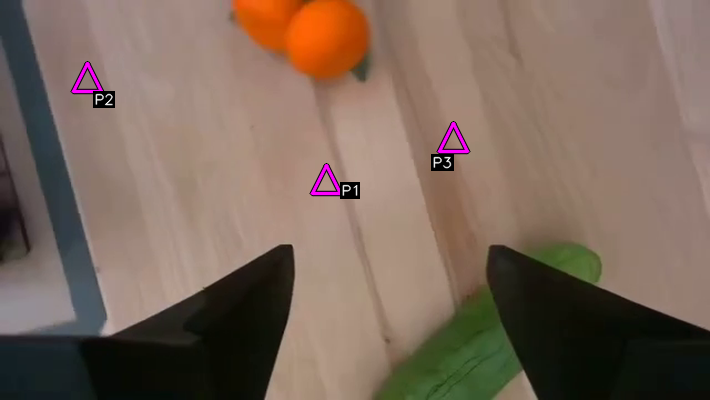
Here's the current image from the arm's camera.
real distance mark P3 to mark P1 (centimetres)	8.0
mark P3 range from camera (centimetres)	20.9
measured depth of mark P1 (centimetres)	22.3
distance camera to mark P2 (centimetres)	25.1
